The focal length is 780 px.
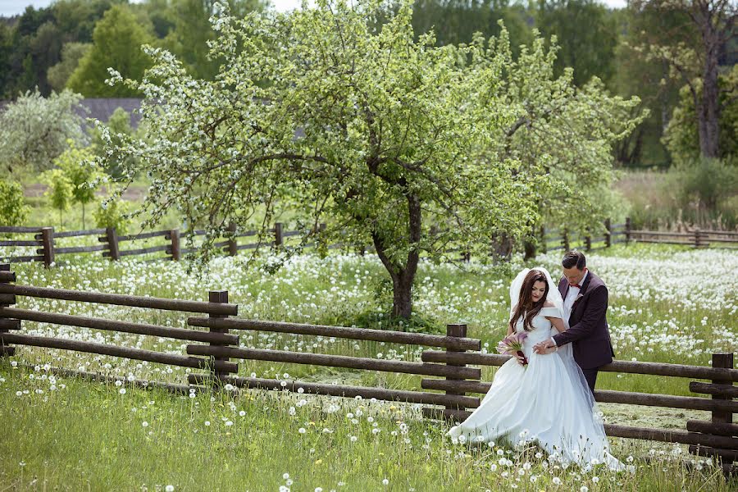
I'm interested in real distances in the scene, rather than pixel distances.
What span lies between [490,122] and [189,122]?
5.62m

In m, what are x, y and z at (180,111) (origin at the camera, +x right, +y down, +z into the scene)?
(-3.47, -2.49, 14.44)

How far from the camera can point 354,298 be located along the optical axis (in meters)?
18.6

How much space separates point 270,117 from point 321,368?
4679 mm

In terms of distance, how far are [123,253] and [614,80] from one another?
61.1 metres

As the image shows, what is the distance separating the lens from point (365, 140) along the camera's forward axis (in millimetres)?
14539

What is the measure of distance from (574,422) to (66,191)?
24.3m

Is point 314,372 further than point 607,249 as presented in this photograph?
No

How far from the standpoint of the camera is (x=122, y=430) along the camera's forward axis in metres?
8.09

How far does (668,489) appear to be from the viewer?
24.1 feet

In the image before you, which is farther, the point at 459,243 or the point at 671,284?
the point at 671,284

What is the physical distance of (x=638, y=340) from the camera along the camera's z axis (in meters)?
15.3

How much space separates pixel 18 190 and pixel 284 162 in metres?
15.6

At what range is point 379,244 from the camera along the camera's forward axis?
15.8 m

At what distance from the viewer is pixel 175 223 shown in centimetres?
3509

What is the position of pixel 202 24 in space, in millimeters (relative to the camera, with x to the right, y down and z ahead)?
(-14937, -19854, 70000)

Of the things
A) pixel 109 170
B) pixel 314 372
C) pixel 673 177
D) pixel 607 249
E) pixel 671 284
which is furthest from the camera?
pixel 109 170

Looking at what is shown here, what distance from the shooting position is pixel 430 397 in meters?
9.28

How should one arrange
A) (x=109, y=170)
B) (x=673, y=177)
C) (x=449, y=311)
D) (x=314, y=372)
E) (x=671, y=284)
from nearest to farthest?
(x=314, y=372) → (x=449, y=311) → (x=671, y=284) → (x=673, y=177) → (x=109, y=170)

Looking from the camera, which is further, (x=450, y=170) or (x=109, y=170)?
(x=109, y=170)

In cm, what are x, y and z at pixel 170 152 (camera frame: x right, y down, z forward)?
(-349, -165, 1377)

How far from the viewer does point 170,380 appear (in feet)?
34.2

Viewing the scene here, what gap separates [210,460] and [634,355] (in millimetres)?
9258
